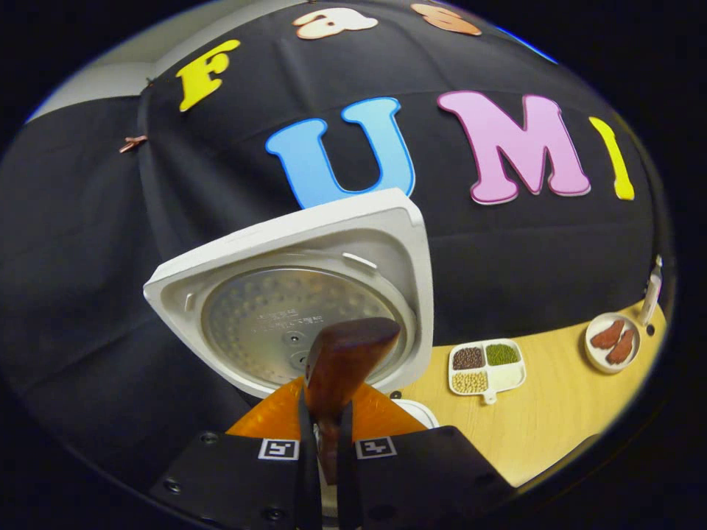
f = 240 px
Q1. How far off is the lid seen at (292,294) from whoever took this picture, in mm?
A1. Approximately 164 millimeters.

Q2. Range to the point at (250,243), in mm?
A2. It's roughly 137 millimeters from the lens.

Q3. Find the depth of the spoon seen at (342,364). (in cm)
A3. I'd say 7.9 centimeters.

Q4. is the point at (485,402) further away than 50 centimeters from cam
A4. nope

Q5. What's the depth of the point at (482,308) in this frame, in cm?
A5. About 53.2 centimeters.

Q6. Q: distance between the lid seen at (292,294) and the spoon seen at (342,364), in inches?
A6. Around 3.7 inches, point to point.

